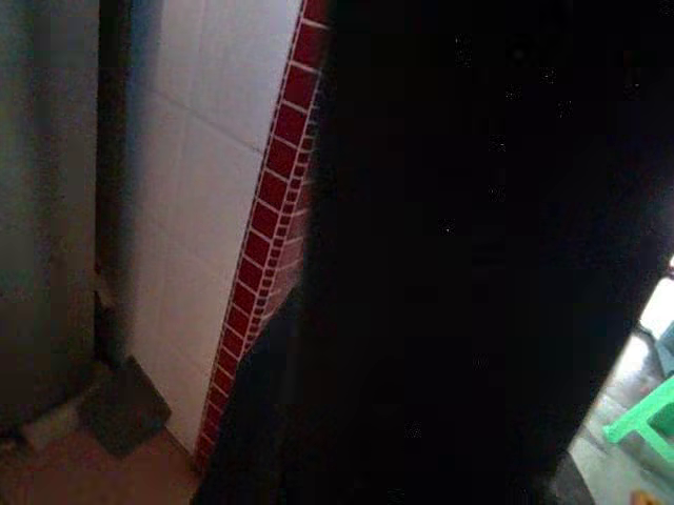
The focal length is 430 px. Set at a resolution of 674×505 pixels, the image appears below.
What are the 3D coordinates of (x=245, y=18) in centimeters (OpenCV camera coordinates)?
(-12.6, -31.0, 58.4)

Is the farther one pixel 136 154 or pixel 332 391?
pixel 136 154

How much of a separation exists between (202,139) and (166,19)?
0.194 meters

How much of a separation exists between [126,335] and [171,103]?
516 mm

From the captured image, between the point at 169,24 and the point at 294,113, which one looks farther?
the point at 169,24

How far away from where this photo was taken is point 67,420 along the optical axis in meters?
0.888

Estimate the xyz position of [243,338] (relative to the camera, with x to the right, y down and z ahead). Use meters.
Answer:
(-0.159, 0.154, 0.720)

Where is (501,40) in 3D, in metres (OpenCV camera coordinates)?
(0.017, -0.021, 0.044)

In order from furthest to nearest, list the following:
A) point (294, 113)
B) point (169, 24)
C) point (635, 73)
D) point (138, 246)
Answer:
1. point (138, 246)
2. point (169, 24)
3. point (294, 113)
4. point (635, 73)

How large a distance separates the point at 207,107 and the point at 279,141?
0.171 meters

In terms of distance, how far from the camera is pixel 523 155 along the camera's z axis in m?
0.049

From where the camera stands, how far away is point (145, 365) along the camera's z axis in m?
1.005

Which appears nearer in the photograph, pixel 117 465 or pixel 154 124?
pixel 154 124

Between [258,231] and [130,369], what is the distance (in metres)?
0.579

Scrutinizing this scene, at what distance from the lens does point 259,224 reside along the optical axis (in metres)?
0.641

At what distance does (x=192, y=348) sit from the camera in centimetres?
86.6

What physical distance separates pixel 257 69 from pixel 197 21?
144 millimetres

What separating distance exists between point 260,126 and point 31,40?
0.303 m

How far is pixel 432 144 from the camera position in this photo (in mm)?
47

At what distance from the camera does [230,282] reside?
0.737m

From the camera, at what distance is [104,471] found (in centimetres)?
87.1

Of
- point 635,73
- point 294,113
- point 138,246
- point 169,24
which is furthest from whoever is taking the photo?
point 138,246

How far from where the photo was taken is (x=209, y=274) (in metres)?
0.771
